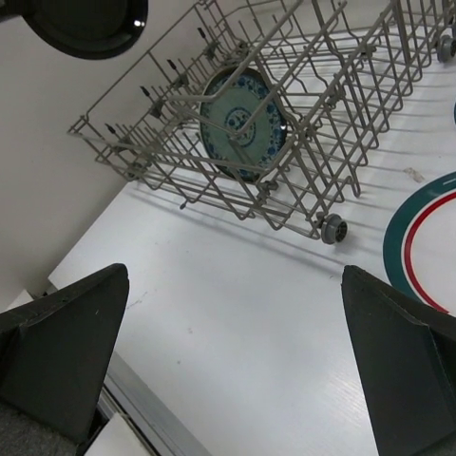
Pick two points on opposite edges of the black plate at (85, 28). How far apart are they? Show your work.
Real size: about 12.3 cm
Edges: (33, 29), (142, 29)
Apparent size = 142 - 33 = 109 px
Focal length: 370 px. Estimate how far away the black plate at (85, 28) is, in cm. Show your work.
Depth = focal length * real size / apparent size = 370 * 12.3 / 109 = 41.8 cm
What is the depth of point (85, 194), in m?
0.73
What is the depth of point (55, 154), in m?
0.68
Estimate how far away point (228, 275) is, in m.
0.50
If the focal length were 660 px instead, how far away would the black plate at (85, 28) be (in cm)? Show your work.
Depth = focal length * real size / apparent size = 660 * 12.3 / 109 = 74.5 cm
